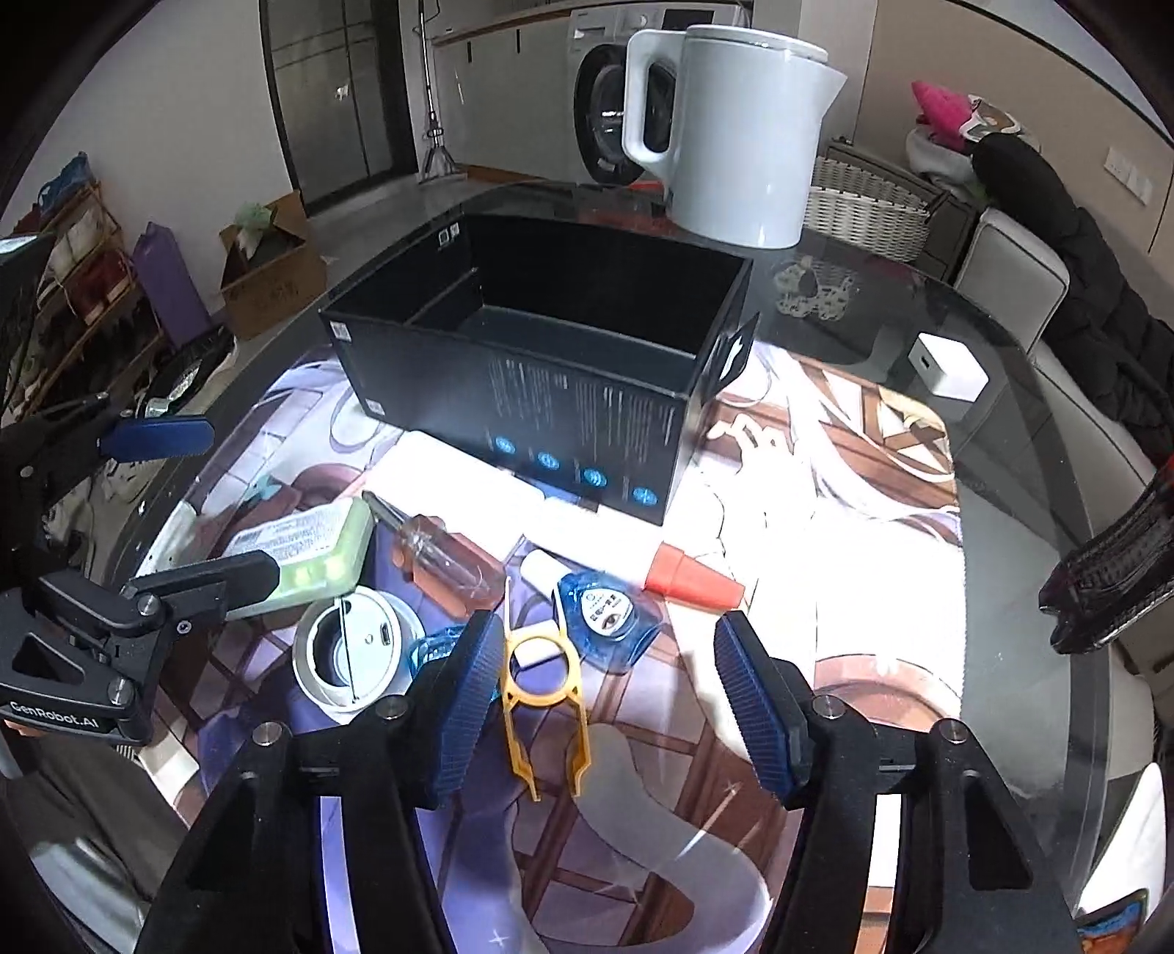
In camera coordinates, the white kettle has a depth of 0.275 m.
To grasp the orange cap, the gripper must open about 0.016 m.
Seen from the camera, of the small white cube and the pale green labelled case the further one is the small white cube.
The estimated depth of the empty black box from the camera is 0.141 m.
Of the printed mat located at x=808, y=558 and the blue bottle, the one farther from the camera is the printed mat.
